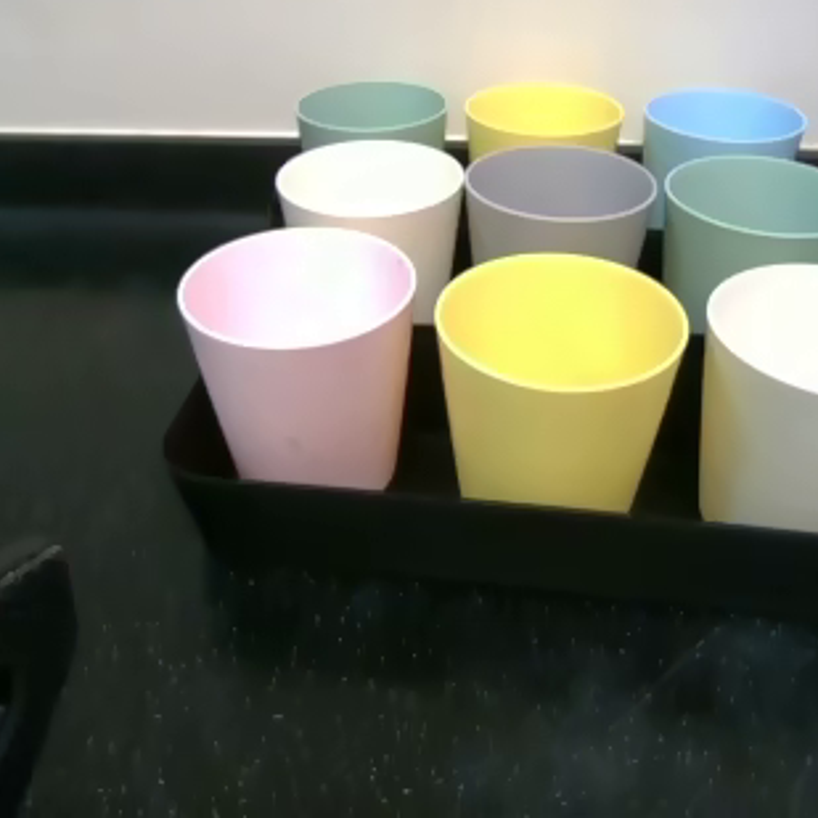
Q: Judging by the image, how wide do you think the yellow cup located at x=565, y=329 is?
A. 12 cm
B. 7 cm
C. 4 cm
D. 20 cm
A: B.
Q: Hey, which is nearer the camera, the black tray located at x=406, y=528 or the pink cup located at x=300, y=292?
A. the black tray
B. the pink cup
A: A.
